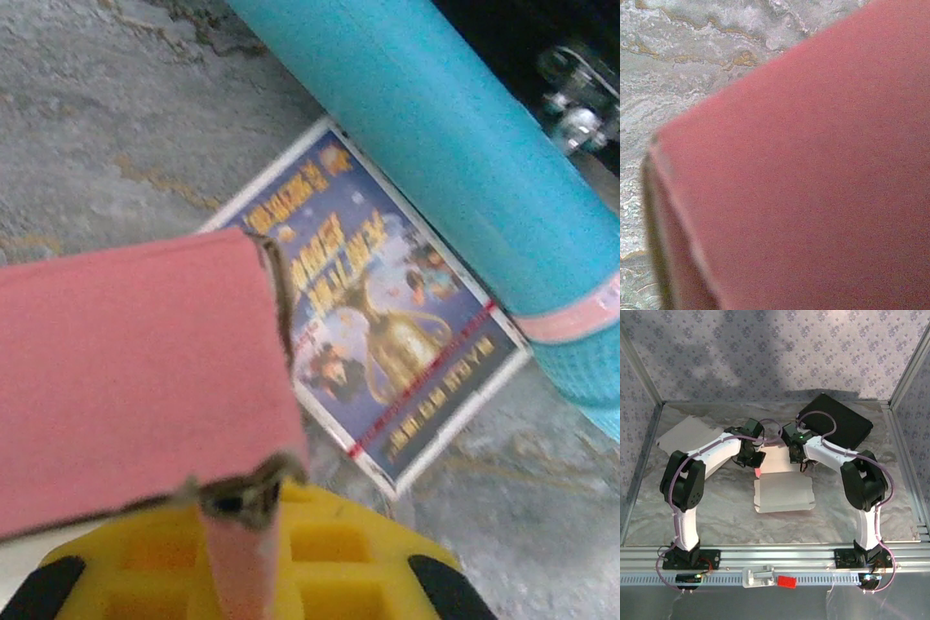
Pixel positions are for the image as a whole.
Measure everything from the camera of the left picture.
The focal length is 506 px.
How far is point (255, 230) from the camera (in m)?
0.13
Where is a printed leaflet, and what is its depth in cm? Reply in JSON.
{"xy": [393, 324], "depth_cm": 13.6}
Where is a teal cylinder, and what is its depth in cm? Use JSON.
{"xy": [433, 130], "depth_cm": 11.7}
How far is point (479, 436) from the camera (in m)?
0.16
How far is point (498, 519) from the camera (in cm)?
16.1
